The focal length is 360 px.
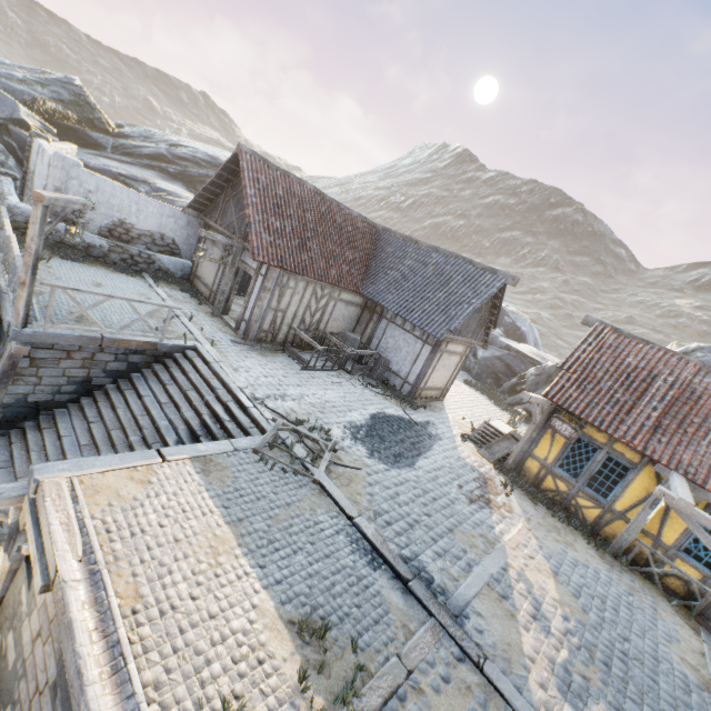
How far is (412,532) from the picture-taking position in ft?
23.8

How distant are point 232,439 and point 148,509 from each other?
2.37 metres

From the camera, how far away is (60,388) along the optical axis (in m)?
8.97

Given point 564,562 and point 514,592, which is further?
point 564,562

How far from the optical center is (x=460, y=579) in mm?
6645

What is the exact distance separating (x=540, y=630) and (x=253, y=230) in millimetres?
12232

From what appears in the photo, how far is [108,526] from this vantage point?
15.7 ft

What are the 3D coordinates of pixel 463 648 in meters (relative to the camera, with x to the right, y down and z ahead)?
(1.62, 4.36, 5.30)

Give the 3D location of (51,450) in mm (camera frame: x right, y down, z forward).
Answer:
(-7018, 2194, 8211)

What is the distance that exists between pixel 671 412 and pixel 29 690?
14541 mm

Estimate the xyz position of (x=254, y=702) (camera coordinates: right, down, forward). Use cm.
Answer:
(-106, 368, 377)

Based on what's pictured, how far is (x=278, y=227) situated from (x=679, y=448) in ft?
44.7

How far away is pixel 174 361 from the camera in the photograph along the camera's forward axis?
10.5m

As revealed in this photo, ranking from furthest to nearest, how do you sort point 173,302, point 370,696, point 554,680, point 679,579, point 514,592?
point 173,302 > point 679,579 > point 514,592 > point 554,680 > point 370,696

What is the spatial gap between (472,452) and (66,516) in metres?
11.2

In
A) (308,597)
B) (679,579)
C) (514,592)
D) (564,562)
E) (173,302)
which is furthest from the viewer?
(173,302)

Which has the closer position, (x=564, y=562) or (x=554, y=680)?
(x=554, y=680)

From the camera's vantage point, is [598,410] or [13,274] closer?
[13,274]

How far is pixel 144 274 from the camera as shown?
47.8 ft

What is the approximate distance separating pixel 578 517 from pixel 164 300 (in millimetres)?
15472

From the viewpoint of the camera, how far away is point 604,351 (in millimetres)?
11711

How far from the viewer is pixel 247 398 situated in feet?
30.3

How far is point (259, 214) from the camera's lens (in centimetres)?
1180
